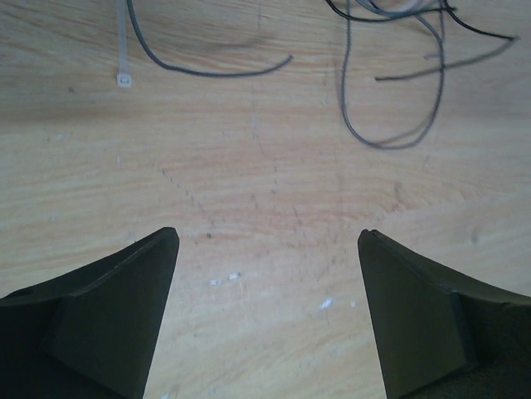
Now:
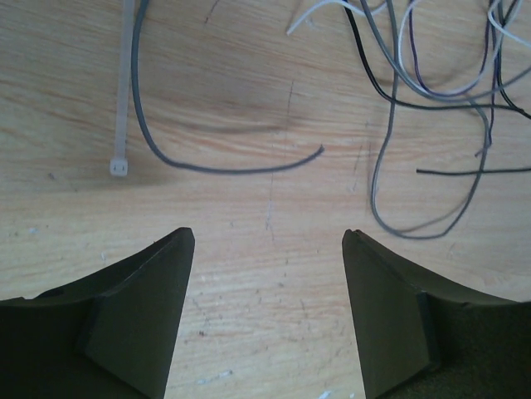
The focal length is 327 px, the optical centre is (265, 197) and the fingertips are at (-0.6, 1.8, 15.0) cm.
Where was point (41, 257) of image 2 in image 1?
[70, 160]
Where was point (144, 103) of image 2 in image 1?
[140, 25]
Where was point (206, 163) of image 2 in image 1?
[194, 69]
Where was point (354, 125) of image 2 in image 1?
[318, 44]
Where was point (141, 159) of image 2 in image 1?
[142, 74]
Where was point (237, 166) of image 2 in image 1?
[221, 72]
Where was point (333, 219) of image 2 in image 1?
[312, 131]
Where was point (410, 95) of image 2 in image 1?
[364, 13]
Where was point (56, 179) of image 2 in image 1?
[75, 92]
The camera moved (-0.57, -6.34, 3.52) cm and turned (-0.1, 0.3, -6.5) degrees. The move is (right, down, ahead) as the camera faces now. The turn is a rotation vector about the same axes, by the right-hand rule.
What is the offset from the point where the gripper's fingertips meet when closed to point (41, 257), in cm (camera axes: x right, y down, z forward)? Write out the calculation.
Match in image 1: (70, 160)
Lens distortion: small
Corrected for the turn = (70, 160) rotated by (0.1, -0.3, 6.5) degrees = (73, 137)
Parallax in y = 137 - 257 = -120 px
Pixels from centre = 137 - 197 = -60 px
Depth = (focal length * move down - pixels from centre * move ahead) / parallax = (327 * (-6.34) - (-60) * 3.52) / (-120) = (-2073.18 - (-211.2)) / (-120) = -1861.98 / (-120) = 15.5 cm
Right of the camera: about -10.8 cm
Down from the camera: about 2.9 cm
Offset = (right, down, depth) - fingertips = (-10.8, 2.9, 15.5) - (-0.6, 1.8, 15.0) = (-10.2, 1.1, 0.5) cm
Between the fingers? no
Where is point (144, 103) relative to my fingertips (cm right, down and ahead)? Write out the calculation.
Match in image 1: (140, 25)
Lens distortion: small
Corrected for the turn = (140, 25) rotated by (0.1, -0.3, 6.5) degrees = (158, 11)
Parallax in y = 11 - 103 = -92 px
Pixels from centre = 11 - 197 = -186 px
Depth = (focal length * move down - pixels from centre * move ahead) / parallax = (327 * (-6.34) - (-186) * 3.52) / (-92) = (-2073.18 - (-654.72)) / (-92) = -1418.46 / (-92) = 15.4 cm
Right of the camera = (x - centre x) * depth / focal length = (144 - 265) * 15.4 / 327 = -5.7 cm
Down from the camera = (y - centre y) * depth / focal length = (103 - 197) * 15.4 / 327 = -4.4 cm
Offset = (right, down, depth) - fingertips = (-5.7, -4.4, 15.4) - (-0.6, 1.8, 15.0) = (-5.1, -6.2, 0.4) cm
Between the fingers? no
